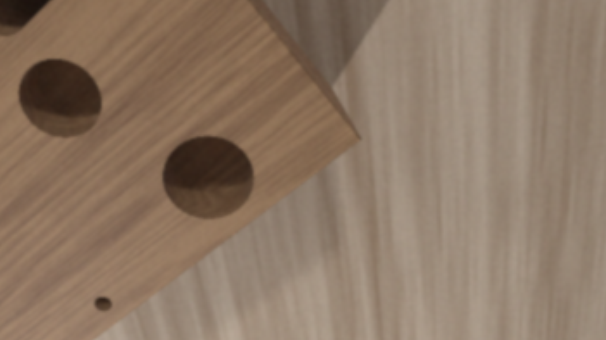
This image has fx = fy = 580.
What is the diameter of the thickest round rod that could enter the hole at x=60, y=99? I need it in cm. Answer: 2.2 centimeters
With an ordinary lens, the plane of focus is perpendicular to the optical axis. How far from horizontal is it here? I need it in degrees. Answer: 25 deg
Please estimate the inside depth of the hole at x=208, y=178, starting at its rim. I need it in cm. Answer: 1.9 centimeters
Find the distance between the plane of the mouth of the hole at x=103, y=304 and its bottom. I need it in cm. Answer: 0.6 centimeters
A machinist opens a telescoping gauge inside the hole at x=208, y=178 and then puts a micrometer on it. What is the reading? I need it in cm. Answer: 2.6 centimeters
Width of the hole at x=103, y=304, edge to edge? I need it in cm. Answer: 0.6 centimeters
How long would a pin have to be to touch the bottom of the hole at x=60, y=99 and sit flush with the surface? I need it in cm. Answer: 1.7 centimeters
